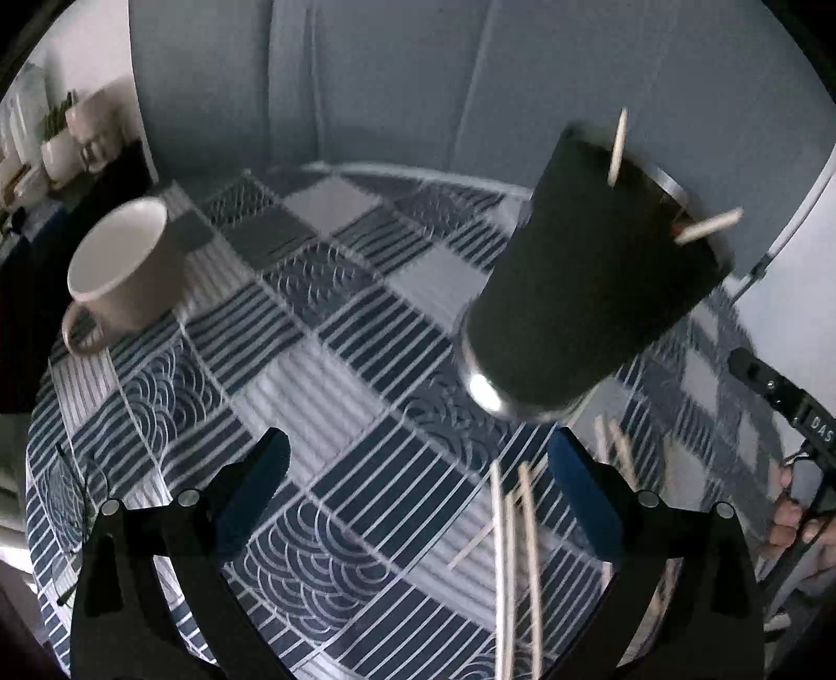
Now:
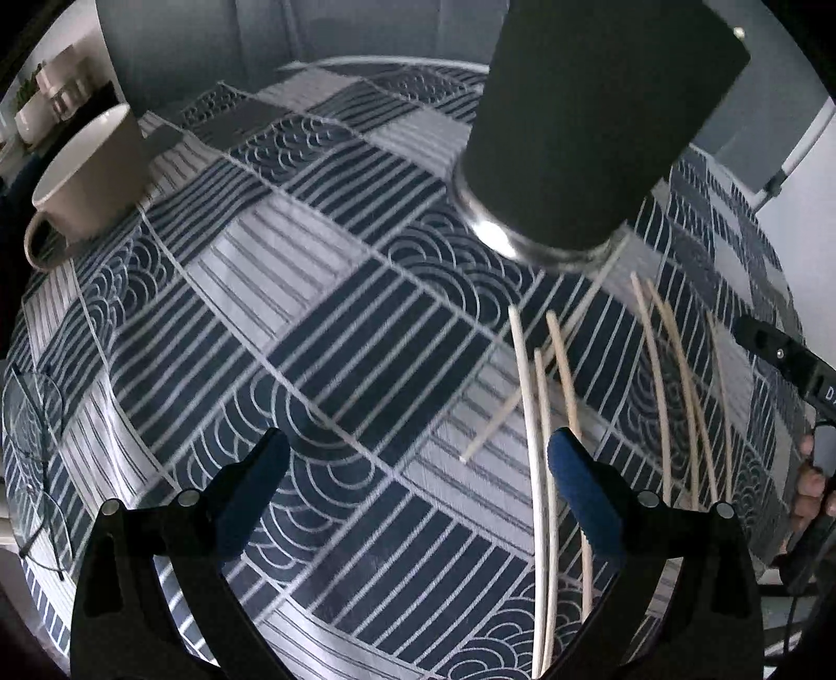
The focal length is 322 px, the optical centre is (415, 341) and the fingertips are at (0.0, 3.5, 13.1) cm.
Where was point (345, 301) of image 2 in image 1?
[370, 451]
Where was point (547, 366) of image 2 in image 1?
[516, 501]
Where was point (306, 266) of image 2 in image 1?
[337, 416]
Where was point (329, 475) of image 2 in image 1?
[356, 574]
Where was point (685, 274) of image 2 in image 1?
[649, 405]
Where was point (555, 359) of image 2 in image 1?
[522, 496]
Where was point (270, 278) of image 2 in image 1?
[308, 423]
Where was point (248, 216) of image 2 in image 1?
[286, 358]
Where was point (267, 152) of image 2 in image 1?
[298, 285]
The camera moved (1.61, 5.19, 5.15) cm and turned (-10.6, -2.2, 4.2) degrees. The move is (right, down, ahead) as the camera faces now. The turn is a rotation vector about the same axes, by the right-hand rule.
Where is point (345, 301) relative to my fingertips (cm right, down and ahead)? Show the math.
Same point in image 1: (370, 451)
Lens distortion: too large to triangulate
Depth ~ 14.7 cm
Right of the camera = (x - centre x) * depth / focal length = (345 - 415) * 14.7 / 322 = -3.2 cm
Down from the camera = (y - centre y) * depth / focal length = (301 - 341) * 14.7 / 322 = -1.8 cm
Offset = (right, down, depth) - fingertips = (-3.2, -1.8, 14.7) - (0.0, 3.5, 13.1) = (-3.2, -5.3, 1.6) cm
Between the fingers? no
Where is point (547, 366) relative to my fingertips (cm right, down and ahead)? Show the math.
Same point in image 1: (516, 501)
Lens distortion: too large to triangulate
Depth ~ 14.7 cm
Right of the camera ~ 6.4 cm
Down from the camera ~ 1.2 cm
Offset = (right, down, depth) - fingertips = (6.4, 1.2, 14.7) - (0.0, 3.5, 13.1) = (6.4, -2.3, 1.6) cm
Between the fingers? no
